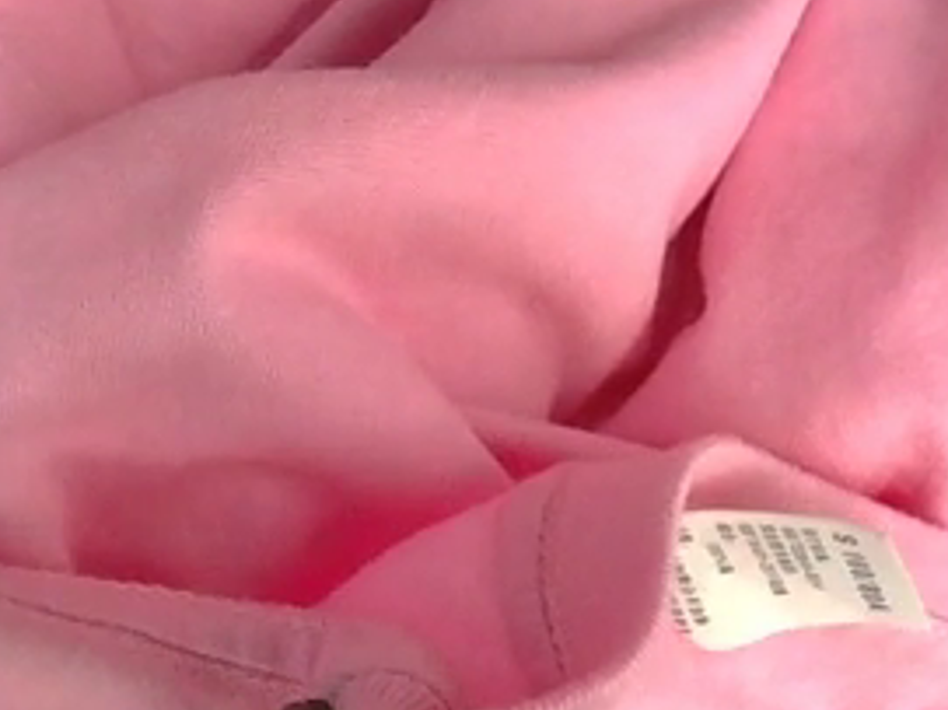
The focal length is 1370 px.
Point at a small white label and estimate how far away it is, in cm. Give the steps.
Position in the image: (750, 575)
Endpoints: (799, 519), (799, 627)
Apparent size = 627 - 519 = 108 px
True size ≈ 1.3 cm
Distance from the camera = focal length * true size / apparent size = 1370 * 1.3 / 108 = 16.5 cm
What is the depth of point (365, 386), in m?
0.171
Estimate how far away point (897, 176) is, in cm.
18.8
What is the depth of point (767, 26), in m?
0.192
